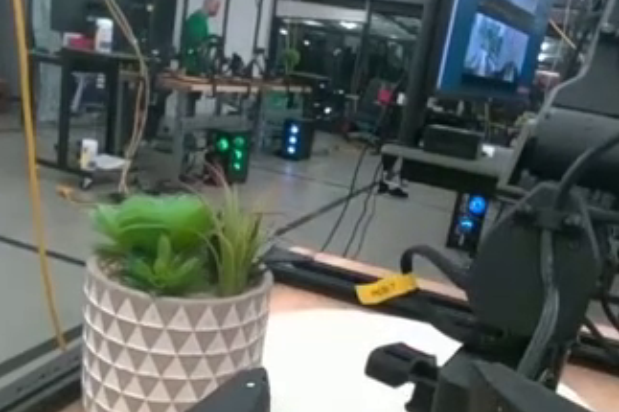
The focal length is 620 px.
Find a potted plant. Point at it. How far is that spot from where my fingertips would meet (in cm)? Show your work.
Where the fingertips would meet: at (363, 383), depth ≈ 11.0 cm
Potted plant: at (179, 278), depth ≈ 40.2 cm
Forward = object depth - fingertip depth = 40.2 - 11.0 = 29.2 cm
Right of the fingertips ≈ -9.2 cm
Down from the fingertips ≈ -1.6 cm
Straight-line distance = √(forward² + right² + down²) = √(29.2² + (-9.2)² + (-1.6)²) = 30.7 cm
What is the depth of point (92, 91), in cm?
484.7
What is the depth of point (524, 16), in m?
1.422
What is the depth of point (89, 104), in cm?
486.6
